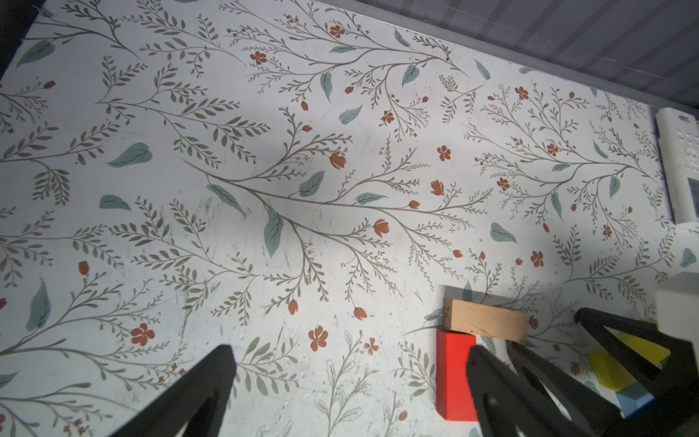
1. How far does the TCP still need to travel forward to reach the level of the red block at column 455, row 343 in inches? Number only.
3.0
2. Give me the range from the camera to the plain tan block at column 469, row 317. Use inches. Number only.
8.4
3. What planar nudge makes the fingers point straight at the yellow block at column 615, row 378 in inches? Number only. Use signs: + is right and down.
+9.8, +5.5
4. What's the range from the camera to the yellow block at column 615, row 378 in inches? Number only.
9.0
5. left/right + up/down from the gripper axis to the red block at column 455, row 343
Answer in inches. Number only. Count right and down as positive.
+3.5, +3.7
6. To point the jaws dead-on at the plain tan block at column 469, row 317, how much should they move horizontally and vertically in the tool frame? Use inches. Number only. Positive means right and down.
+4.1, +3.2
